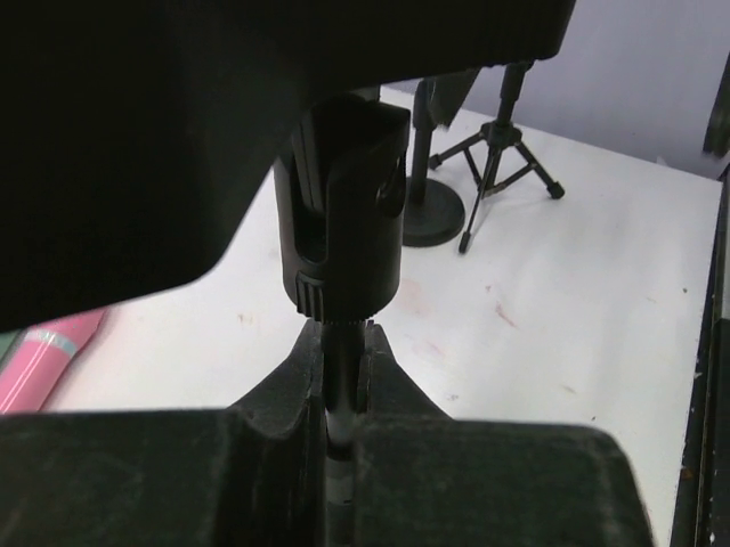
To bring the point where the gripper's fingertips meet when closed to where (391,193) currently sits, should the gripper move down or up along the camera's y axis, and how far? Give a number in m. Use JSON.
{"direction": "up", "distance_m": 0.035}

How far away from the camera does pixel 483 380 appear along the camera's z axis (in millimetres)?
363

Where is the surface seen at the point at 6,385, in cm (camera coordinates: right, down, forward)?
(-26.3, 7.8, 32.1)

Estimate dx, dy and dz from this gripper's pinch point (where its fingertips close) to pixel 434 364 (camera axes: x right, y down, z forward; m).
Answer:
(0.061, 0.052, 0.224)

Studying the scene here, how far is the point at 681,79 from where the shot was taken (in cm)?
54.9

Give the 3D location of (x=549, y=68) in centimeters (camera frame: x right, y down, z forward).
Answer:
(25.2, -29.3, 61.7)

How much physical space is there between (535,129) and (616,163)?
0.463 feet

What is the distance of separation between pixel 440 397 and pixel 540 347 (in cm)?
10.3

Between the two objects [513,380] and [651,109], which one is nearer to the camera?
[513,380]

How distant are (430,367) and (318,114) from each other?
32.0cm

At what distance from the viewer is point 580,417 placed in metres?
0.34

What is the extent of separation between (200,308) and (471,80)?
0.33m

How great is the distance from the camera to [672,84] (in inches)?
21.93

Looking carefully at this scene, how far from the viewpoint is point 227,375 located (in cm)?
36.5

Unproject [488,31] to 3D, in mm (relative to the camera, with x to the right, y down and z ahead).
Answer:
(18, -37, 66)

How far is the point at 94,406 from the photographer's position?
1.134 ft

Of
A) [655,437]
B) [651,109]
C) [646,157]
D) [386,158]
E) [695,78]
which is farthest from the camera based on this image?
[646,157]

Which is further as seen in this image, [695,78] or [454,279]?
[695,78]

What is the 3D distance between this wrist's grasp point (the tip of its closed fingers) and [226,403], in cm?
23.8

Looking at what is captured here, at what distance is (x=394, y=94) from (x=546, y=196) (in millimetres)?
313

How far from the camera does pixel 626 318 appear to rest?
1.330ft

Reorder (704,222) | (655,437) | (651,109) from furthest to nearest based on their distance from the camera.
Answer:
(651,109) → (704,222) → (655,437)

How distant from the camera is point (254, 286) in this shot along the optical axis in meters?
0.43

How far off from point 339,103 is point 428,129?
1.202 ft

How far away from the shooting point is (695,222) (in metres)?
0.50

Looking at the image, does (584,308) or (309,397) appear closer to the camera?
(309,397)

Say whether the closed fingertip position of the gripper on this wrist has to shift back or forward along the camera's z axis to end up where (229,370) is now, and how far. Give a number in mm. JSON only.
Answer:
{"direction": "forward", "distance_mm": 218}
